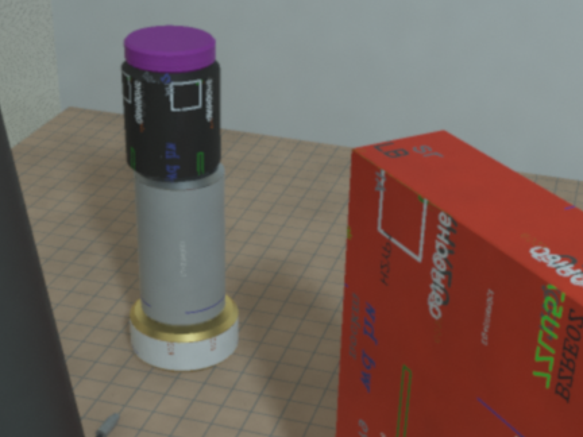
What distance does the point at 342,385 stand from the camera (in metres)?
0.61

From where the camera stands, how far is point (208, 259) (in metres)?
0.81

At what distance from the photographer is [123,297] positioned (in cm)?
93.2

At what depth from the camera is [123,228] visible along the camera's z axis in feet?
3.43

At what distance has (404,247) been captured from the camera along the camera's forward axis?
52.0 cm

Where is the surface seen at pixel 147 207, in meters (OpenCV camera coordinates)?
(-0.103, -0.008, 0.785)

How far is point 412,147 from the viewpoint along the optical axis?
1.795 feet

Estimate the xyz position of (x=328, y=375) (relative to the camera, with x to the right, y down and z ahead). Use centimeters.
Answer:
(2.9, 12.2, 83.5)

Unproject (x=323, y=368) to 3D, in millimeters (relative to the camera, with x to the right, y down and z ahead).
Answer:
(25, 118, 843)

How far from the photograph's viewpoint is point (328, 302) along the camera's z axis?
0.93 metres

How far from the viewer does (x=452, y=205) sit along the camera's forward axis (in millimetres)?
489

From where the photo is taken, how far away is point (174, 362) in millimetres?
825
